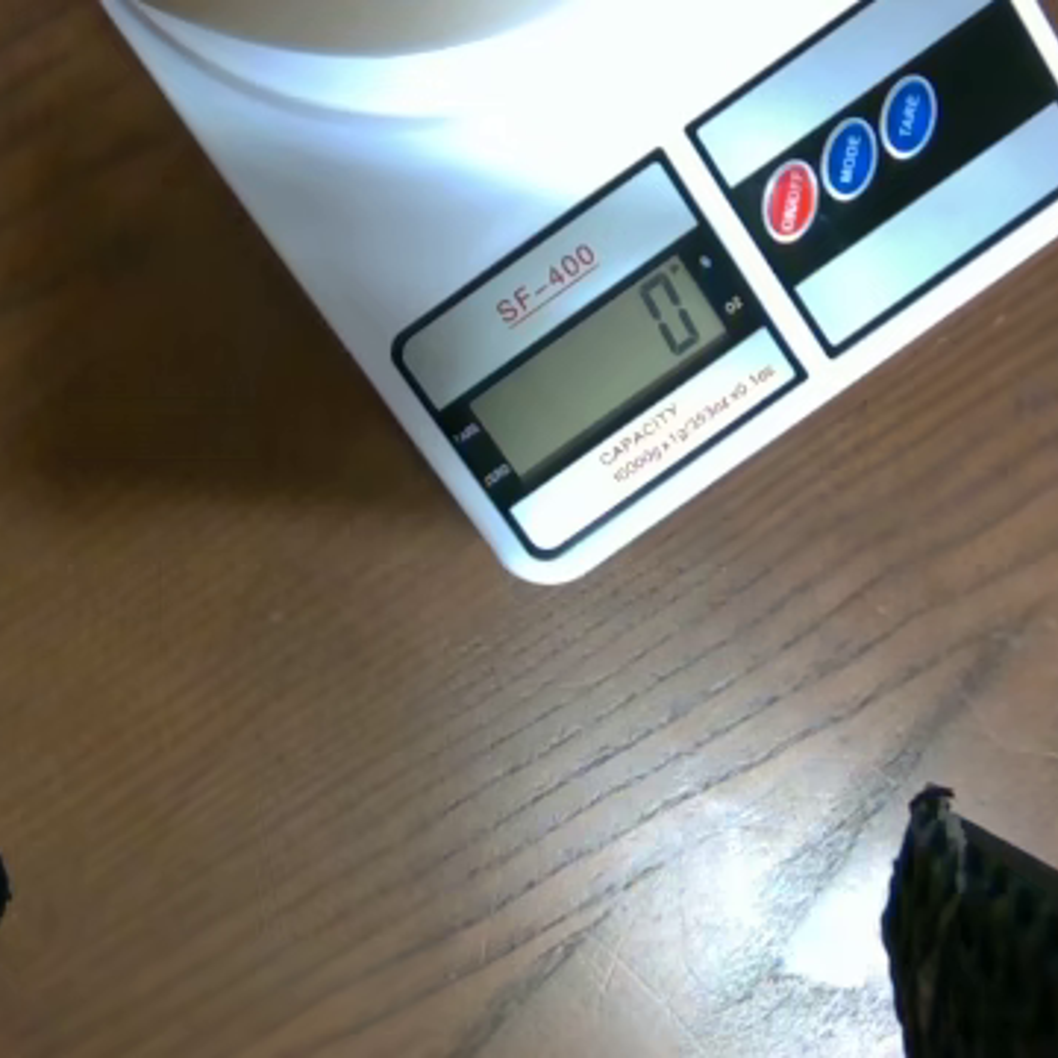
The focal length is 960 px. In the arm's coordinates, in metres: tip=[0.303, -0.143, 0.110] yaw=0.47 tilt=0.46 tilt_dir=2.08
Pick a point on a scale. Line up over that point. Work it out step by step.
Scale: pixel (915, 251)
Going straight down, the gripper lands at: (457, 681)
Gap right in the picture ≈ 0.094 m
Gap up in the picture ≈ 0.092 m
Picture right, in the arm's axes = (cos(yaw), sin(yaw)) = (cos(0.47), sin(0.47)) = (0.892, 0.453)
Picture up, in the arm's axes = (-sin(yaw), cos(yaw)) = (-0.453, 0.892)
Move = gap right * picture right + gap up * picture up = 0.094 * (0.892, 0.453) + 0.092 * (-0.453, 0.892) = (0.042, 0.125) m
Target = tip + move = (0.303, -0.143) + (0.042, 0.125) = (0.345, -0.018) m
Length of the move = sqrt(0.042^2 + 0.125^2) = 0.132 m
Lined up before moving (within 0.02 m)? 0.132 >= 0.02, so no
